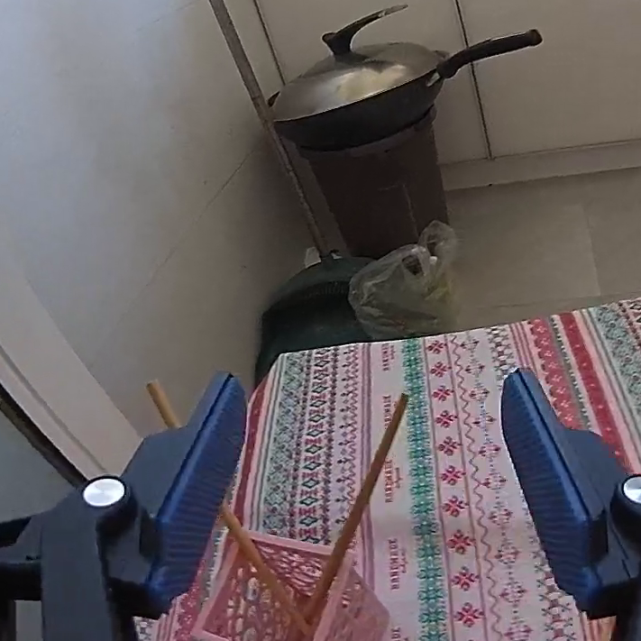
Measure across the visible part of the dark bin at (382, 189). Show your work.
Actual size: about 20.7 cm
Edge pixels: (329, 206), (439, 172)
Apparent size = sqrt((439 - 329)^2 + (206 - 172)^2) = 115 px
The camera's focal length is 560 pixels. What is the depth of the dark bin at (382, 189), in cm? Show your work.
Depth = focal length * actual size / apparent size = 560 * 20.7 / 115 = 100.8 cm
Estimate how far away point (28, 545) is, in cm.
6.6
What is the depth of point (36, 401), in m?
0.372
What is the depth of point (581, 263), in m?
0.962
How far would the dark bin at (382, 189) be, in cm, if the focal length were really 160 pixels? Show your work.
Depth = focal length * actual size / apparent size = 160 * 20.7 / 115 = 28.8 cm
